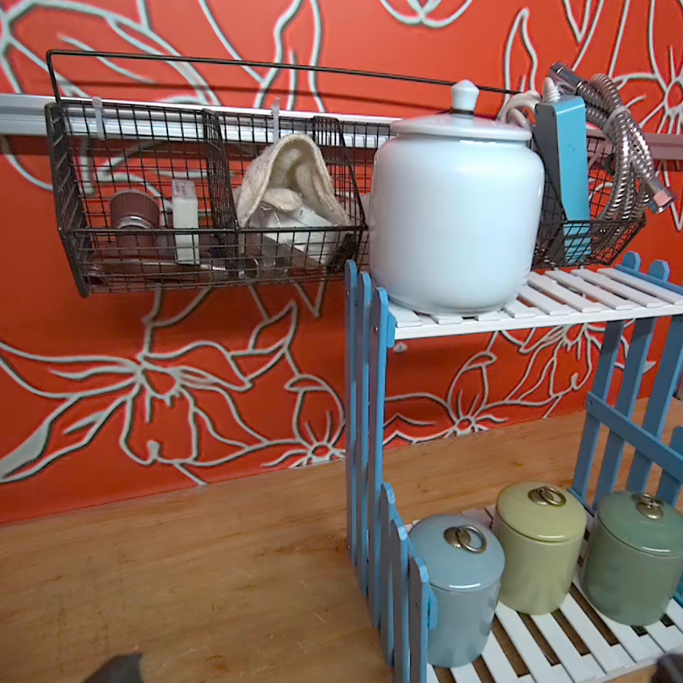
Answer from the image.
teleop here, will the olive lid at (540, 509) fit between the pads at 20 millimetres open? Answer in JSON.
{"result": false}
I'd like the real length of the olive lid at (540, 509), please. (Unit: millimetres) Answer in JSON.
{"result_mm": 77}
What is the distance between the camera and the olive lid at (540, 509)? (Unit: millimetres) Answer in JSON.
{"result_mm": 447}
